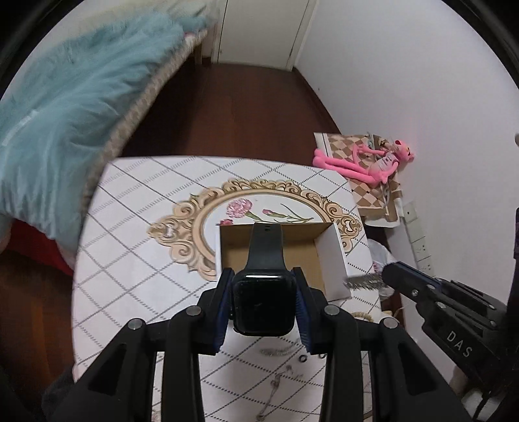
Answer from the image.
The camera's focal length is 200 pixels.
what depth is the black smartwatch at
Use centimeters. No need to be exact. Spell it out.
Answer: ten centimetres
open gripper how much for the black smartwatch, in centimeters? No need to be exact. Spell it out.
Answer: three centimetres
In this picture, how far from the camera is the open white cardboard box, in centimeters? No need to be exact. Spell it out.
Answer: twenty-nine centimetres
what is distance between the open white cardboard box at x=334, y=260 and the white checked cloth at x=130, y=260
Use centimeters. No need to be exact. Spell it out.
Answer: thirty-three centimetres
